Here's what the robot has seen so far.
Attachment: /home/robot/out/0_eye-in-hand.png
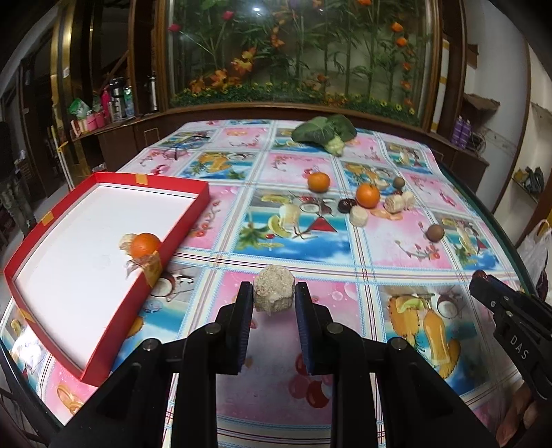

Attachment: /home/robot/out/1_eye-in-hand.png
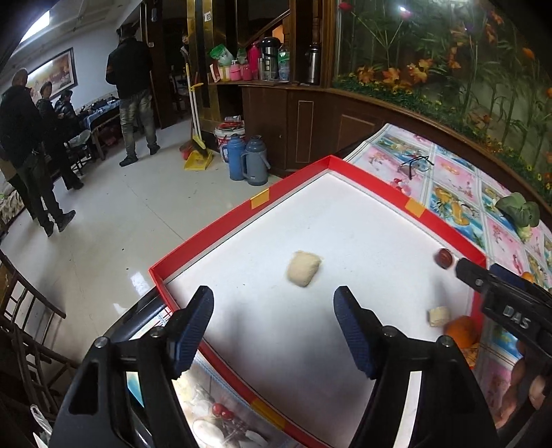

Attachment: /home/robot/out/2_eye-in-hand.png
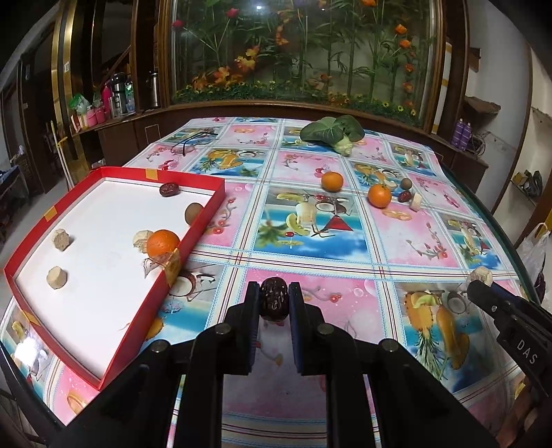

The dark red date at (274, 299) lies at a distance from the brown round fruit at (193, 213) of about 14.9 centimetres.
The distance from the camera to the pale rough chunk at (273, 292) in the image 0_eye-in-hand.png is 11.3 centimetres.
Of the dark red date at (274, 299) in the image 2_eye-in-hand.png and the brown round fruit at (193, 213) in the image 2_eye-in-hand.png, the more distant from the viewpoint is the brown round fruit.
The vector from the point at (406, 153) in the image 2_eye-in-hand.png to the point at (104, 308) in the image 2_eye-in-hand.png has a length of 67.8 centimetres.
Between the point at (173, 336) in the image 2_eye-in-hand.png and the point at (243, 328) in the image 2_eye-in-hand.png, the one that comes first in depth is the point at (243, 328) in the image 2_eye-in-hand.png.
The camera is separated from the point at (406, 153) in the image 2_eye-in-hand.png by 47.0 centimetres.
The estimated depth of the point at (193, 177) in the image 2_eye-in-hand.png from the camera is 26.6 centimetres.
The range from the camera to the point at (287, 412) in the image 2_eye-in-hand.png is 10.2 centimetres.
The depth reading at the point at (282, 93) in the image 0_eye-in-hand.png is 112.5 centimetres.
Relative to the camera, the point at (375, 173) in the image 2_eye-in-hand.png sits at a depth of 37.3 centimetres.
